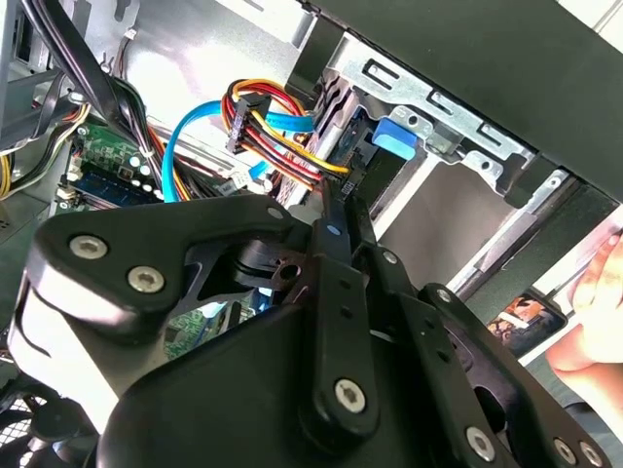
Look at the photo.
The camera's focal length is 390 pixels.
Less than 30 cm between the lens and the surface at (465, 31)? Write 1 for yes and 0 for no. 1
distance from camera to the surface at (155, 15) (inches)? 10.5
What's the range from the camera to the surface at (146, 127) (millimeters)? 238
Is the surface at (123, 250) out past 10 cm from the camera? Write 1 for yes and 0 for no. 0
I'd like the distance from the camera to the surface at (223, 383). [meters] 0.064
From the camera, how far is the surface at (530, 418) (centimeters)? 8.4
